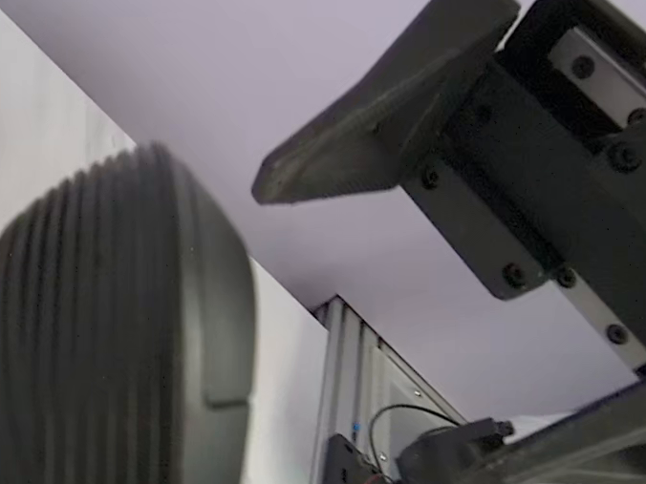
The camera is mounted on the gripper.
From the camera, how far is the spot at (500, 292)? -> Roughly 23.8 cm.
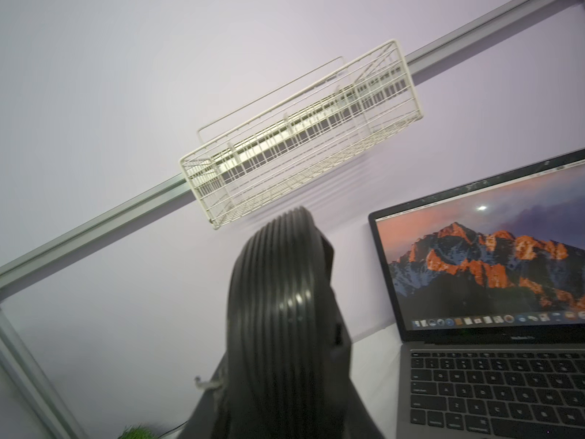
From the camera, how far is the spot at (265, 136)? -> Roughly 39.7 cm.
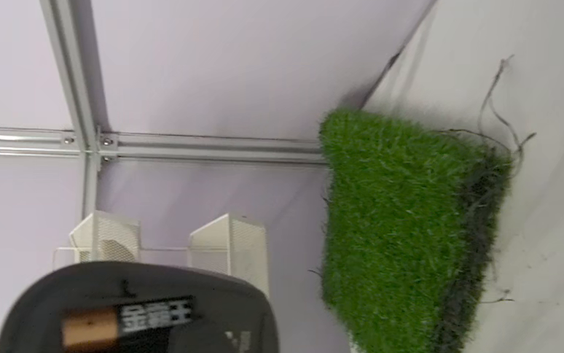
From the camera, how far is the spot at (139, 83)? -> Roughly 67.4 cm.
